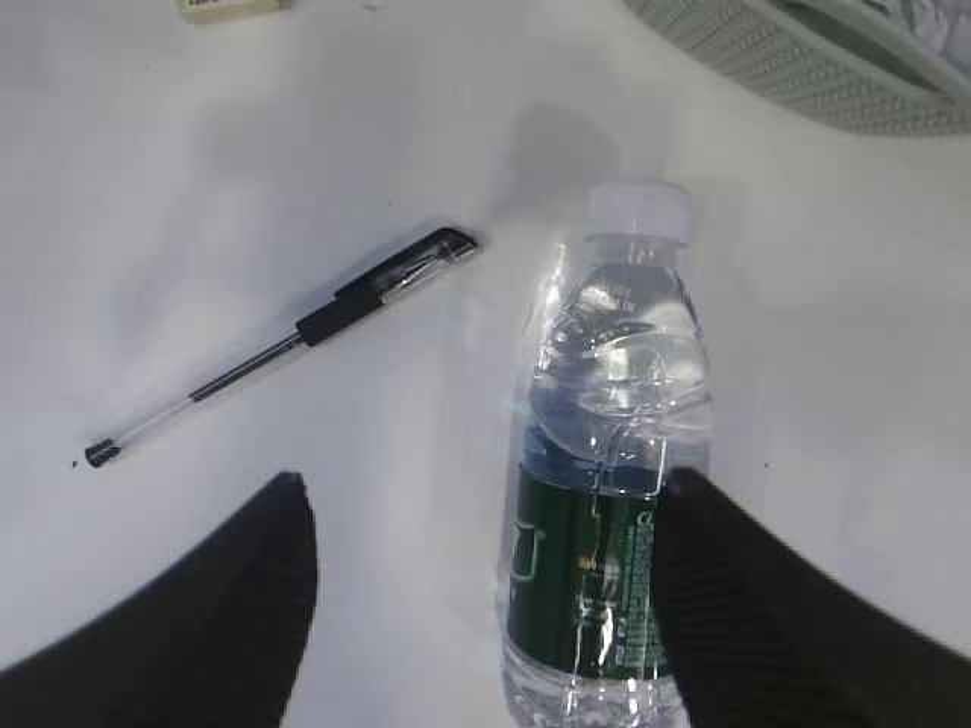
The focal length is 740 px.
Sweeping sideways from the photo's centre, which direction gets you to the edge without ever passing the white cap at pixel (653, 208), right or left?
left
If you covered the right half of this photo with your hand, would most of the white cap at pixel (653, 208) still be visible?
no
